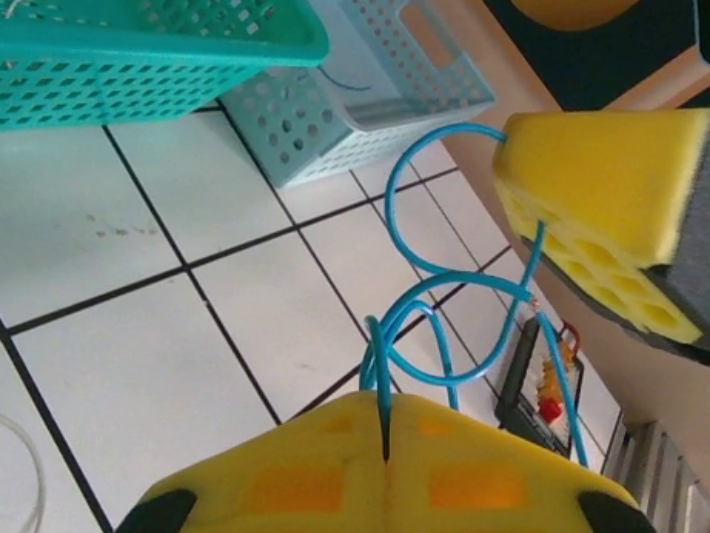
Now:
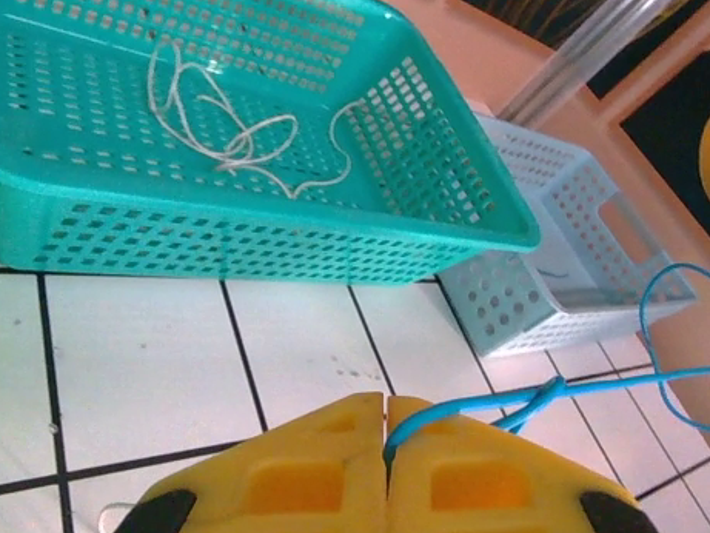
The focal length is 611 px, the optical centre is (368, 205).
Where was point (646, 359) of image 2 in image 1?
[451, 164]
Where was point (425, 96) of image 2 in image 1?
out of view
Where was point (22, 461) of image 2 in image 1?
out of view
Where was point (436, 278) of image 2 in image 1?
[220, 104]
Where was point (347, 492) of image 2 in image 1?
on the gripper
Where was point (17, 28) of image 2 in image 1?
out of view
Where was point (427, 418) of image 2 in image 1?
on the gripper
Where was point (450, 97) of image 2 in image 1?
out of view
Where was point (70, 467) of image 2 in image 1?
out of view
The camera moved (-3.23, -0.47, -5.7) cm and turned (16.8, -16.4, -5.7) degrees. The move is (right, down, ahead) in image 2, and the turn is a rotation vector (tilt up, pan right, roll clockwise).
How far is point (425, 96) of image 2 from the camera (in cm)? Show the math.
In image 1: out of view, so can't triangulate
Depth by eye: about 50.3 cm
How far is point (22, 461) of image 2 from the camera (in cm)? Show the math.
In image 1: out of view, so can't triangulate
Depth by eye: about 24.0 cm
